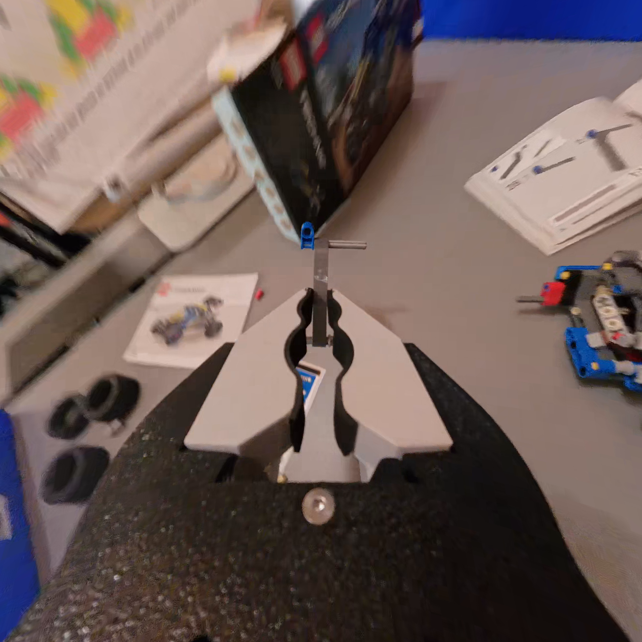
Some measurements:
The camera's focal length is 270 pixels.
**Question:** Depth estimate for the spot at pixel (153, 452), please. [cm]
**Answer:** 6.2 cm

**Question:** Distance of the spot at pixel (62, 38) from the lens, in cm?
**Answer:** 20.8 cm

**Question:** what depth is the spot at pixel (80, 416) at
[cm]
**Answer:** 25.5 cm

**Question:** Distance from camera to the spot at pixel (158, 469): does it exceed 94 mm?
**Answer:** no

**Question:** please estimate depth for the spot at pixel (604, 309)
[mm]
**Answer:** 154 mm

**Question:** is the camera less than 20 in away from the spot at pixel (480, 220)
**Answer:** yes

